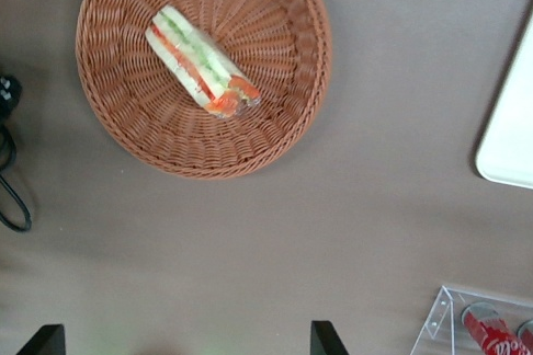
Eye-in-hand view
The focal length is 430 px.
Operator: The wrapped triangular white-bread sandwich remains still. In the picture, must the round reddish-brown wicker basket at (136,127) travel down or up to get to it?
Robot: up
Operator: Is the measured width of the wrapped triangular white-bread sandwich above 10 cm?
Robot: No.
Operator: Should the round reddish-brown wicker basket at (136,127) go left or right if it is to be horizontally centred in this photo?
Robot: right
